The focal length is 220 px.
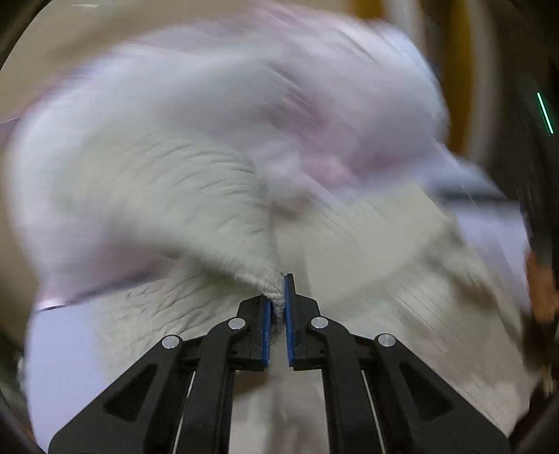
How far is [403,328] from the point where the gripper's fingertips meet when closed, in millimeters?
141

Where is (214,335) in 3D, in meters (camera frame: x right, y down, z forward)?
(-0.024, 0.040, 0.072)

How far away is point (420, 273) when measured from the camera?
208mm

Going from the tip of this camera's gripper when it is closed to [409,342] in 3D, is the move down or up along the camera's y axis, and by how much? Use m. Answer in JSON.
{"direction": "down", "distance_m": 0.075}

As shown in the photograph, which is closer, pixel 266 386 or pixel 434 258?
pixel 266 386

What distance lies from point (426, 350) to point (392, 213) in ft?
0.659

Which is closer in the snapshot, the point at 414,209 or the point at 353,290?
the point at 353,290

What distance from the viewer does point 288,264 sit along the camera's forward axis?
0.785 ft

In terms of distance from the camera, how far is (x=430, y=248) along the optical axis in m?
0.234

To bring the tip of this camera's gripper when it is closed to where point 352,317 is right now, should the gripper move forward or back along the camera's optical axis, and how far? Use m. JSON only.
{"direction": "forward", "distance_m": 0.053}

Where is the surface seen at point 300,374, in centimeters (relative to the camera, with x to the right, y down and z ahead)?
(1.7, 12.2, 15.1)

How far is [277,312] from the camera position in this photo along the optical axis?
10.3 cm

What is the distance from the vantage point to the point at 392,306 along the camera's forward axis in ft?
0.609

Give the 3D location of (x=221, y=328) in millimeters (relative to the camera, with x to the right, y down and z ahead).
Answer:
(-23, 39, 77)

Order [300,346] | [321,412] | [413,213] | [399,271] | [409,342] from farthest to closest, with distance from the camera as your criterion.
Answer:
[413,213] → [399,271] → [409,342] → [321,412] → [300,346]

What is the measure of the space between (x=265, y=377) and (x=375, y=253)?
0.181 meters

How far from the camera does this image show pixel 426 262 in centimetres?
21.9

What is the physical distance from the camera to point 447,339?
6.12 inches

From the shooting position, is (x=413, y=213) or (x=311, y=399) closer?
(x=311, y=399)

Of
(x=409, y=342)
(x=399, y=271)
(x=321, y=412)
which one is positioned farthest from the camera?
(x=399, y=271)

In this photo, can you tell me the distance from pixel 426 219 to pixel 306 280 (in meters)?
0.214

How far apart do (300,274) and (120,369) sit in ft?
0.747

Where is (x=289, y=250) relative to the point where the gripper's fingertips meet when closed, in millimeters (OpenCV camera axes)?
(12, -9, 125)

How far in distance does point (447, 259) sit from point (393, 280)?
0.097 m

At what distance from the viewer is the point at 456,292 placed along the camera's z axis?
0.184 metres

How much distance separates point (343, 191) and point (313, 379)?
275mm

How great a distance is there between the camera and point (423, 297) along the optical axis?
0.187 meters
